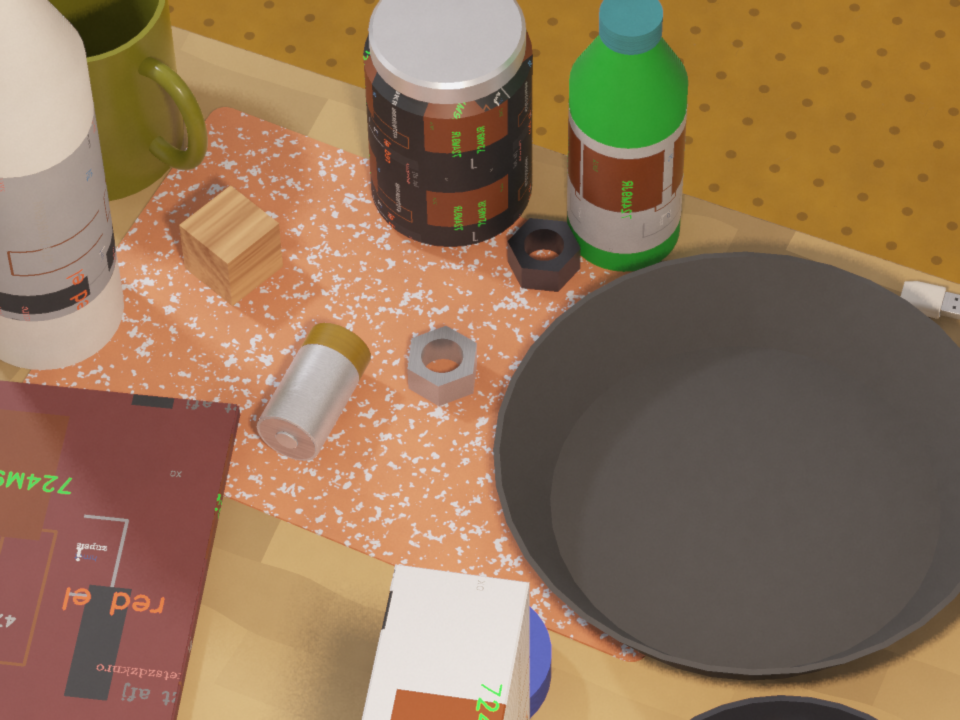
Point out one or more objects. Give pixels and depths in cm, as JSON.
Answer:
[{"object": "USB stick", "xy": [932, 299], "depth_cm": 171.8}, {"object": "jar", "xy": [449, 117], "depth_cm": 166.3}]

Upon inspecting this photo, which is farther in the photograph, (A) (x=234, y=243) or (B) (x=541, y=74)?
(B) (x=541, y=74)

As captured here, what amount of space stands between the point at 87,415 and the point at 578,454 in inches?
9.41

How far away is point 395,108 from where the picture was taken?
167.0 centimetres

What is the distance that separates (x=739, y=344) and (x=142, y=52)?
32.7 cm

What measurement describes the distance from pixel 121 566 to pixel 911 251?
1431mm

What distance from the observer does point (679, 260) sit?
5.538 ft

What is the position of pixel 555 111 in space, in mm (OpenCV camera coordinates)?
(66, -218, 3040)

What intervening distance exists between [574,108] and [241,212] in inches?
7.07

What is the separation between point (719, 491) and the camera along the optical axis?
165.7 cm

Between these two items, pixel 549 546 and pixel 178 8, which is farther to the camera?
pixel 178 8

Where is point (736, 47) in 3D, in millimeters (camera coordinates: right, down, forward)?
(228, -278, 3081)

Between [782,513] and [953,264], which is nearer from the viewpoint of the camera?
[782,513]

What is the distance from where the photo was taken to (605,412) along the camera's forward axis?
168.5cm

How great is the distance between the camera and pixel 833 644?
5.269ft

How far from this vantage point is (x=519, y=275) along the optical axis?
68.13 inches

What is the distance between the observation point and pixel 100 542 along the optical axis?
163.8 cm

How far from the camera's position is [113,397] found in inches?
66.44
